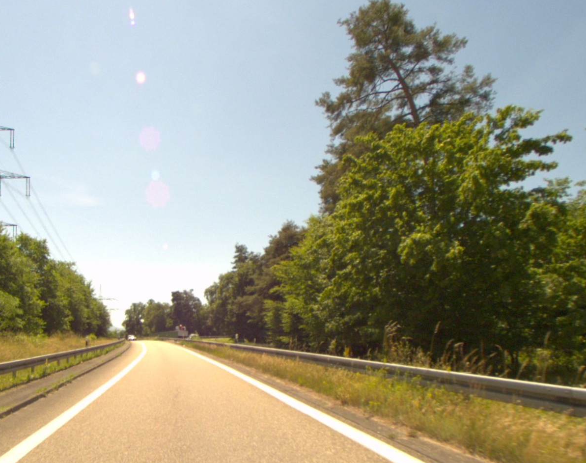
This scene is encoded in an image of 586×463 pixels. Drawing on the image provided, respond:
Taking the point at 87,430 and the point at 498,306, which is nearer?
the point at 87,430

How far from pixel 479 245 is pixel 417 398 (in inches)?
211

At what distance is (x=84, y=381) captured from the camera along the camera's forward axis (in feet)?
46.4

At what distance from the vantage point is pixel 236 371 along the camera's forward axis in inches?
669

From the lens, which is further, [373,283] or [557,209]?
[373,283]

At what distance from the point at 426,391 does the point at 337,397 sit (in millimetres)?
1946

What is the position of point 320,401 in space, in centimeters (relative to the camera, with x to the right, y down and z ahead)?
(59, 370, 973)

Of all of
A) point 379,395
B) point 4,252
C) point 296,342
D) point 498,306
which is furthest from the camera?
point 4,252

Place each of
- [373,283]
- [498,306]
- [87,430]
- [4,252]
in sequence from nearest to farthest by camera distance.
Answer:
[87,430]
[498,306]
[373,283]
[4,252]

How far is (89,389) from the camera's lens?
12150 millimetres

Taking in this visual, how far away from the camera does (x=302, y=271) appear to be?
69.6 ft

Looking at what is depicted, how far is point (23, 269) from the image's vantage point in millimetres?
29960

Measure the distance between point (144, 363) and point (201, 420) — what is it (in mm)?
16181

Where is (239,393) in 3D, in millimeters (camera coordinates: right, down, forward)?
(-1368, 4159, 11209)

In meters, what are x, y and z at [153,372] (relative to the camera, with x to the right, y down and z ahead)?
(-5.75, 5.69, 17.27)

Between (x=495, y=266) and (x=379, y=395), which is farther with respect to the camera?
(x=495, y=266)

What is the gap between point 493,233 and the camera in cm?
1146

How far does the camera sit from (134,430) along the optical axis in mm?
6762

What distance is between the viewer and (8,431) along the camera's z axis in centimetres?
654

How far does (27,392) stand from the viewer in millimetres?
10379

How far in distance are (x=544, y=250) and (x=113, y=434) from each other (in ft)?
35.2

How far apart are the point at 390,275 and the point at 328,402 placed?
228 inches

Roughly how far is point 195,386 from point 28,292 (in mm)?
26094
